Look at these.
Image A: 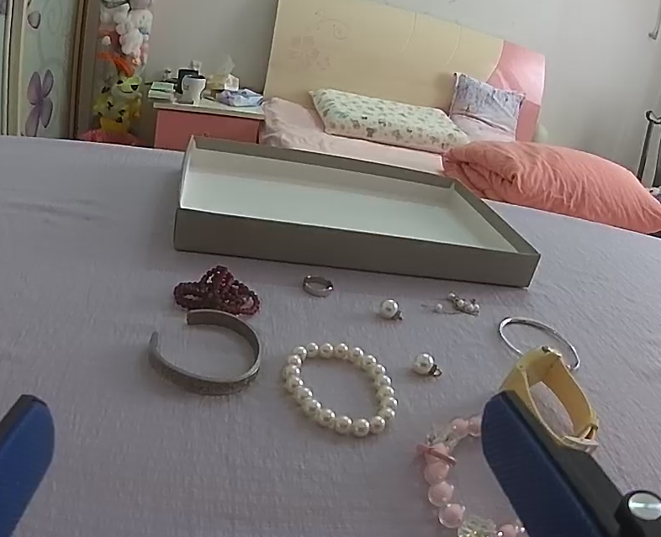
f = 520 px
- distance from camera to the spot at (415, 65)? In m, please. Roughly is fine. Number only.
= 2.4
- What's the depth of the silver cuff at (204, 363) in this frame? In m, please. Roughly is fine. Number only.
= 0.3
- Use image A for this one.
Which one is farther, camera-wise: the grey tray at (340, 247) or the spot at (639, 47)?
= spot at (639, 47)
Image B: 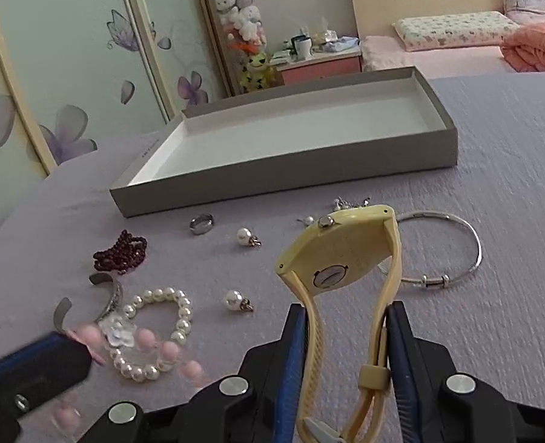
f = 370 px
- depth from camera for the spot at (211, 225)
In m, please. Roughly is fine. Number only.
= 0.3
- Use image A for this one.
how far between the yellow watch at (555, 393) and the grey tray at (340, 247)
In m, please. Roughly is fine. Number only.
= 0.2
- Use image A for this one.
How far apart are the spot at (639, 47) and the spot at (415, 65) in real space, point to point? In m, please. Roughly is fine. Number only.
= 1.7
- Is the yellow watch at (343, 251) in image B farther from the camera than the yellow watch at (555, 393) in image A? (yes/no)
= no
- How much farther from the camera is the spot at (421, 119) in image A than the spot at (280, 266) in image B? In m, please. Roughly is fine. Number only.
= 2.1
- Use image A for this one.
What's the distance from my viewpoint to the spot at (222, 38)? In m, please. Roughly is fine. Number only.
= 2.2
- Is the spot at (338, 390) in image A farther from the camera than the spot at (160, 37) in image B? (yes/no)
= no
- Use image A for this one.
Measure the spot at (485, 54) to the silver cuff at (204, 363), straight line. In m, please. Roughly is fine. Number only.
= 2.6
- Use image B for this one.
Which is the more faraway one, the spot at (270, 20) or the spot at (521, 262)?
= spot at (270, 20)
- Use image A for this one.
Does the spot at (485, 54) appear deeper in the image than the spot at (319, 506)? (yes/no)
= yes
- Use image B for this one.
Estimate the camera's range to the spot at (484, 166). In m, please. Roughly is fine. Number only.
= 0.3
